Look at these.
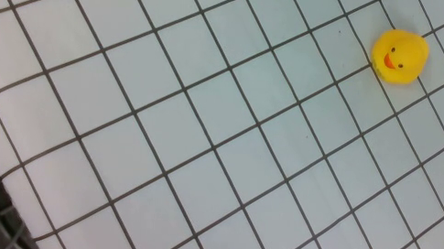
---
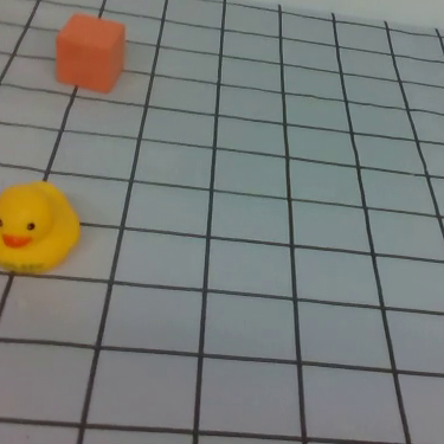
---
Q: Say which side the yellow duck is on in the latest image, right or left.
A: left
